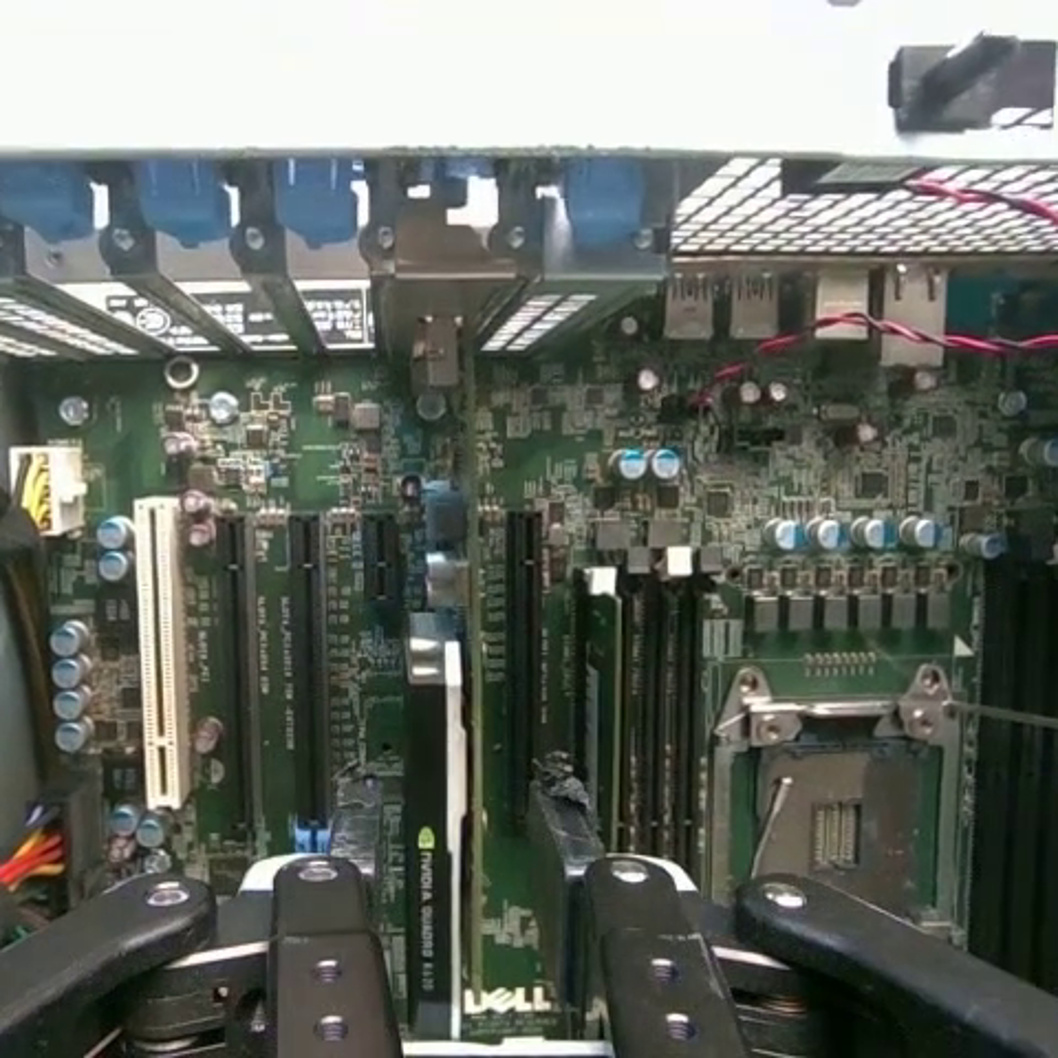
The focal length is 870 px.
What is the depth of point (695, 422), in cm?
24.9
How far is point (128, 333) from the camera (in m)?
0.201
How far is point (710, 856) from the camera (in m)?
0.259
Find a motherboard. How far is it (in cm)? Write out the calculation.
Location: (691, 600)
Edges: (60, 725), (982, 621)
Apparent size = sqrt((982 - 60)**2 + (725 - 621)**2) = 928 px
Real size ~ 27.1 cm
Distance from the camera = focal length * real size / apparent size = 870 * 27.1 / 928 = 25.4 cm
